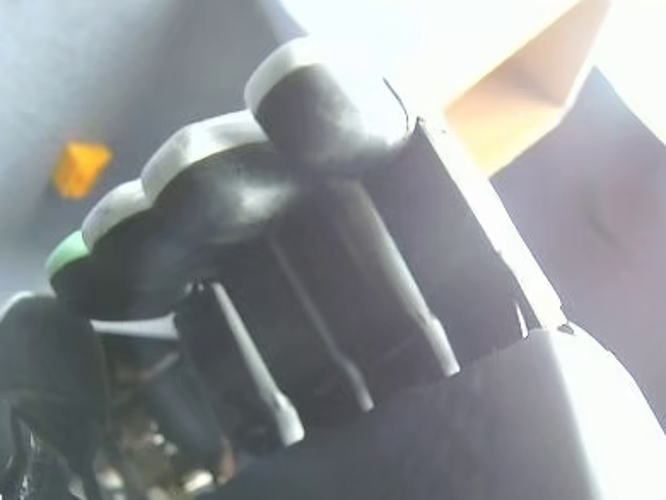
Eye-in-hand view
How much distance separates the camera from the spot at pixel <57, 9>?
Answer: 30.4 centimetres
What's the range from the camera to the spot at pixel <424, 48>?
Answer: 30.5 centimetres
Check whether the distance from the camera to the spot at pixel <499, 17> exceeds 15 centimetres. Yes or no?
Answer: yes
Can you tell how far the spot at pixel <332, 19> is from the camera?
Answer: 32.1 centimetres
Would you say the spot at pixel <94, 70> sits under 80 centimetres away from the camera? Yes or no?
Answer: yes
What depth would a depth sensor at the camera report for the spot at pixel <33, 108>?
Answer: 33.8 centimetres
